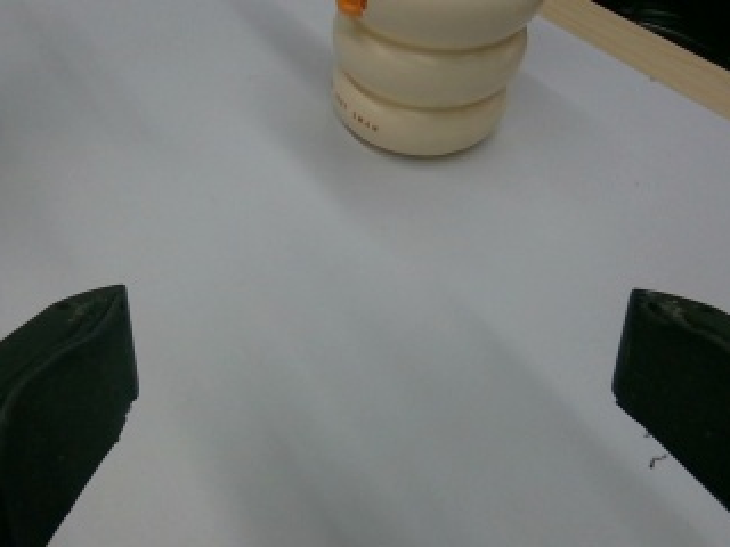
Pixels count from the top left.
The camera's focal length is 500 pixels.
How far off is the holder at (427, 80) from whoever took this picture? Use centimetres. 24.0
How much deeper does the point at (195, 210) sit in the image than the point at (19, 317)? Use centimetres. 4.3
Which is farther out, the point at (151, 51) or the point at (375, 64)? point at (151, 51)
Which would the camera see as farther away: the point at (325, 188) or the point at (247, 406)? point at (325, 188)
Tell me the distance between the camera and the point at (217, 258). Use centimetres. 23.5
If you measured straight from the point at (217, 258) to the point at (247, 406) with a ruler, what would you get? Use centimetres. 7.7
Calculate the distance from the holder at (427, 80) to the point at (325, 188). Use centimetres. 7.5
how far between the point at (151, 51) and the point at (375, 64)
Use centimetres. 18.4
